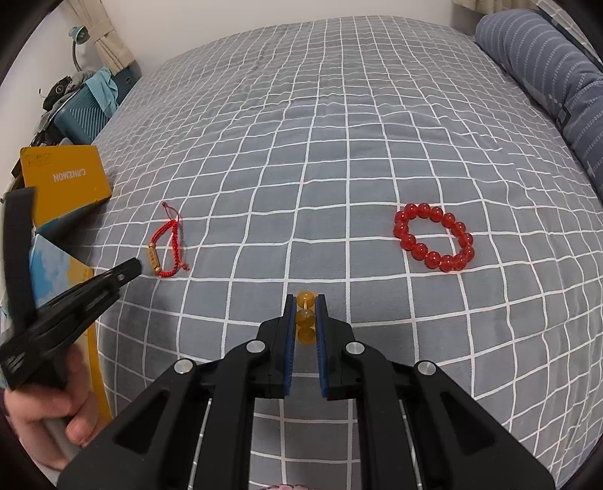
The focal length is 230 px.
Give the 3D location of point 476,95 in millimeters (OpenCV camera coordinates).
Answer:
(362, -324, 318)

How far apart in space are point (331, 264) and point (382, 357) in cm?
12.4

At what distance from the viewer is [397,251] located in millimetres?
190

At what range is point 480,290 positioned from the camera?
0.158 meters

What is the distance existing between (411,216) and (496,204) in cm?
11.5

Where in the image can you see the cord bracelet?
(168, 245)

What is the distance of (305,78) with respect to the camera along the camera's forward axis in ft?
1.312

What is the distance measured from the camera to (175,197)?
0.898ft

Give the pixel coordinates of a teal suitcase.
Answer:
(87, 113)

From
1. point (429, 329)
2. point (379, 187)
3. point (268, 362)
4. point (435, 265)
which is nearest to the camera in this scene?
point (268, 362)

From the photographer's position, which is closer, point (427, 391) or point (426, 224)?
point (427, 391)

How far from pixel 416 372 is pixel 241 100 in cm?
50.7

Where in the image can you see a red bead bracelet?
[433,238]

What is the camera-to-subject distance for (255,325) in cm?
17.5

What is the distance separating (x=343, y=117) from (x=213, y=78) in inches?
19.71

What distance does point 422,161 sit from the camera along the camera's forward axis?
9.54 inches

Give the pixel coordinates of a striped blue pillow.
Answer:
[547, 68]

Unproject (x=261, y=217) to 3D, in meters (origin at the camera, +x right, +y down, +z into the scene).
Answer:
(-0.046, -0.029, 0.231)

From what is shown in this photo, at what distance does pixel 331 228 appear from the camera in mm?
211

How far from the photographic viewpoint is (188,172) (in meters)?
0.297

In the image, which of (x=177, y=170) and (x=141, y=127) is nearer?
(x=177, y=170)

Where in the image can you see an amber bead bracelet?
(305, 319)
